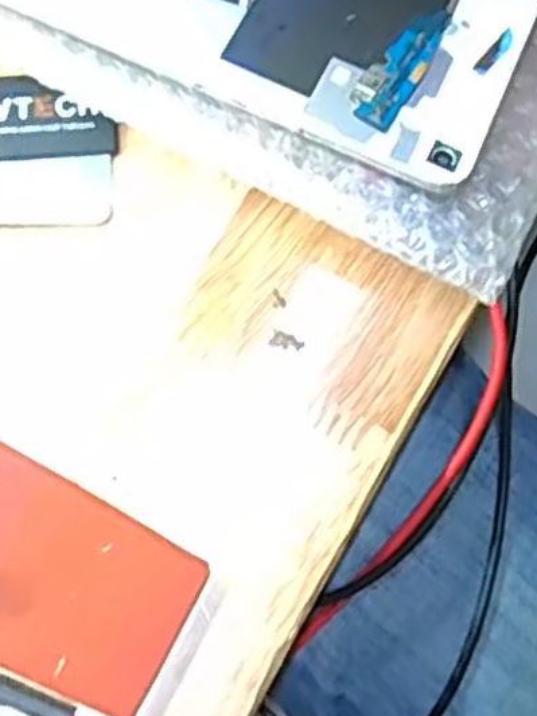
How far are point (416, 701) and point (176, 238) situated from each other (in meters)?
0.166

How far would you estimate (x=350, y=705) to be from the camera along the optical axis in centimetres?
31.0

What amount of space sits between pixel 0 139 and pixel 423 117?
120 mm

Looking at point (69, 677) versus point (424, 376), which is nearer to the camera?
point (69, 677)

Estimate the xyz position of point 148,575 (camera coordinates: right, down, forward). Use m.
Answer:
(-0.030, 0.054, 0.233)

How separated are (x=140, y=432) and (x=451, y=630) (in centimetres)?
11.8

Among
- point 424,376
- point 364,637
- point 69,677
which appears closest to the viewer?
point 69,677

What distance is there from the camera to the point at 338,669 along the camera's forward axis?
302 millimetres

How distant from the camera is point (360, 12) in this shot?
25.8 centimetres

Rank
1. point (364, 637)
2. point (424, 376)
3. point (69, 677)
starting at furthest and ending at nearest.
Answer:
point (364, 637) > point (424, 376) > point (69, 677)

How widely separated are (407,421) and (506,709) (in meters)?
0.108

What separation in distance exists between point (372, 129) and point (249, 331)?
0.212 feet

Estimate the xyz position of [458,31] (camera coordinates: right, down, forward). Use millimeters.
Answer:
(55, -95, 260)

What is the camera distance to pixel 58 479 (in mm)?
238

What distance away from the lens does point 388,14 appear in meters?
0.258

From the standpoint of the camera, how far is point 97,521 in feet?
0.770

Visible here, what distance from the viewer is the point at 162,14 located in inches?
10.05

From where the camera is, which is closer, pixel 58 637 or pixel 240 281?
pixel 58 637

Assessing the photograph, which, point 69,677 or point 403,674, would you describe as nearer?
point 69,677

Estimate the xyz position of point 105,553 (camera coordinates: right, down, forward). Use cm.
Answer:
(-4.1, 4.9, 23.3)

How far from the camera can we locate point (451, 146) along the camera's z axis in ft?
0.800

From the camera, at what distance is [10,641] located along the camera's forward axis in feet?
0.746
